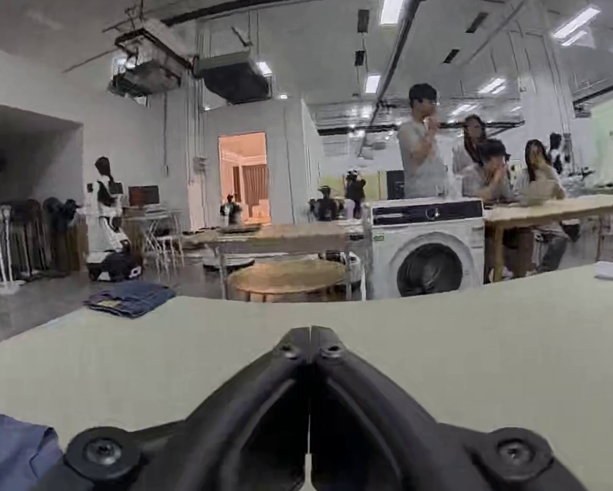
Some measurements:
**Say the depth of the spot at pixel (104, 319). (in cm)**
77.0 centimeters.

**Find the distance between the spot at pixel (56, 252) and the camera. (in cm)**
351.7 centimeters.

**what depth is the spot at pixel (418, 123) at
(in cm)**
195.5 centimeters.

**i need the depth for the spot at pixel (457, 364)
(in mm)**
519 millimeters.

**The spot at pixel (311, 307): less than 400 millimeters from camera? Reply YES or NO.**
NO.

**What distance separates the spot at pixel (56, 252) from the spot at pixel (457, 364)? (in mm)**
5078 millimeters.

